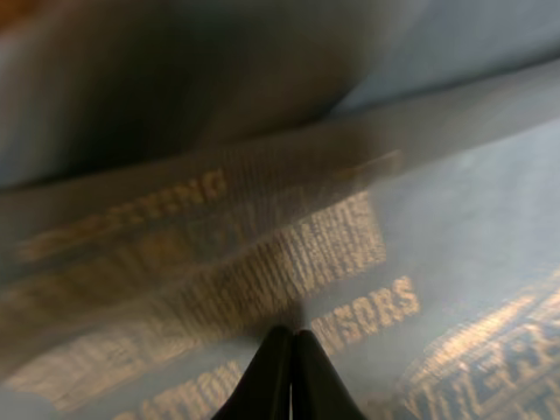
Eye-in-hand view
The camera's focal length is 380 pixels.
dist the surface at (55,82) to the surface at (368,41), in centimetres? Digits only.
6.1
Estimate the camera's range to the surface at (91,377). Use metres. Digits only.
0.094
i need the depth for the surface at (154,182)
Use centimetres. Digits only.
8.1
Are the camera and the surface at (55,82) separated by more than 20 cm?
No
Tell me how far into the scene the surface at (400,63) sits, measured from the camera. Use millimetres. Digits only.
78
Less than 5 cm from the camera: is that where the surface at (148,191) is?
No
